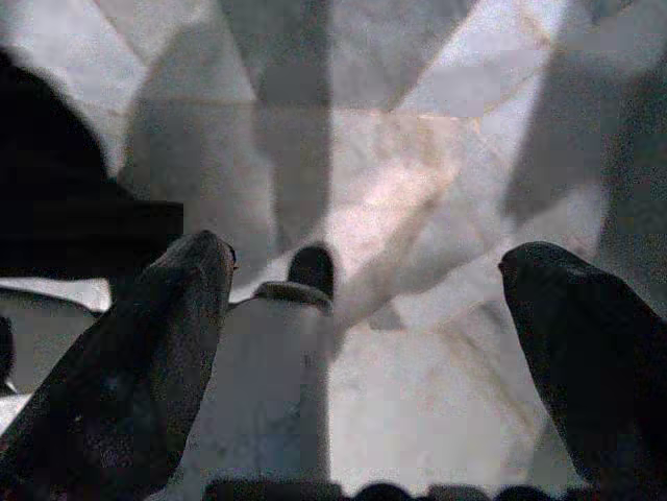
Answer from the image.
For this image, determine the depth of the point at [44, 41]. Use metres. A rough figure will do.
0.57 m

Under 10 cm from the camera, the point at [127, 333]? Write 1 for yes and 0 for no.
1

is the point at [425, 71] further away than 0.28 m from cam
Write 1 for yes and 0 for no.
1

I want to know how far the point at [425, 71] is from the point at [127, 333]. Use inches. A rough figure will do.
24 in

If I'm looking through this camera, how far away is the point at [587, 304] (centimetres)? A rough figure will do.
7 cm

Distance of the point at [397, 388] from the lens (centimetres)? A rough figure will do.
63 cm

